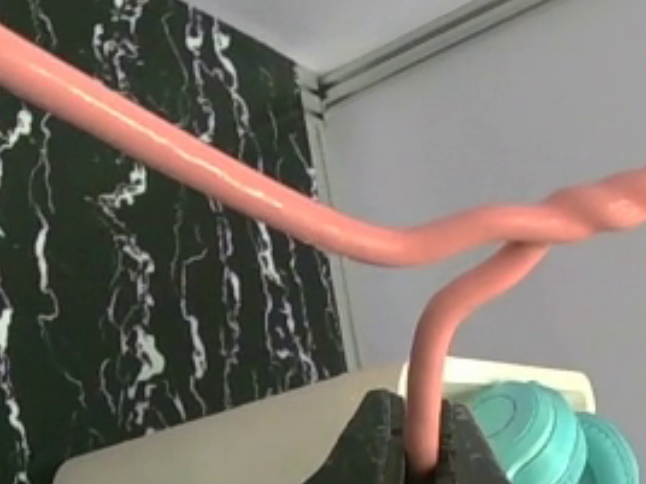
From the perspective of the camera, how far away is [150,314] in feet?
2.478

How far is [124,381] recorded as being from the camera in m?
0.710

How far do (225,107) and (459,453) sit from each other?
836 mm

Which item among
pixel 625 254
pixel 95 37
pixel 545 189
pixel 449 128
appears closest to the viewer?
pixel 95 37

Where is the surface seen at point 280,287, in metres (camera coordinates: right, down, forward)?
(-0.037, 0.044, 0.900)

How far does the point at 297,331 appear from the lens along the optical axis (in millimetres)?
899

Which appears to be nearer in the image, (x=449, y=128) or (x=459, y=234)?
(x=459, y=234)

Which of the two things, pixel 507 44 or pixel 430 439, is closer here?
pixel 430 439

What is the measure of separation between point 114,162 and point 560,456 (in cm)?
43.8

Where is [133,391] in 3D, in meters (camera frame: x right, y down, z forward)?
(-0.138, 0.112, 0.715)

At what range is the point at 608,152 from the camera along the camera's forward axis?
0.914 meters

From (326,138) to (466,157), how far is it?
0.177 m

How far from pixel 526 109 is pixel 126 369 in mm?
501

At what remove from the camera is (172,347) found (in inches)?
29.99

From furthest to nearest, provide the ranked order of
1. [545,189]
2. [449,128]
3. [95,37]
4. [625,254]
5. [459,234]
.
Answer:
[449,128] → [545,189] → [625,254] → [95,37] → [459,234]

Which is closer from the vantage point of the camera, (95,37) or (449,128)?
(95,37)

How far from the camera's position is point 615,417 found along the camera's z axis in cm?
86.8

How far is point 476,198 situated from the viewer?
3.271 feet

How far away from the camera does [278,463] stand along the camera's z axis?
0.520m

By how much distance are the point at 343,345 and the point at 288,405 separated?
42.4 cm

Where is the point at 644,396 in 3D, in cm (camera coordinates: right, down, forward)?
(30.4, 14.6, 85.4)

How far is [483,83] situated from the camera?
1011 mm

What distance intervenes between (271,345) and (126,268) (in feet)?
0.549
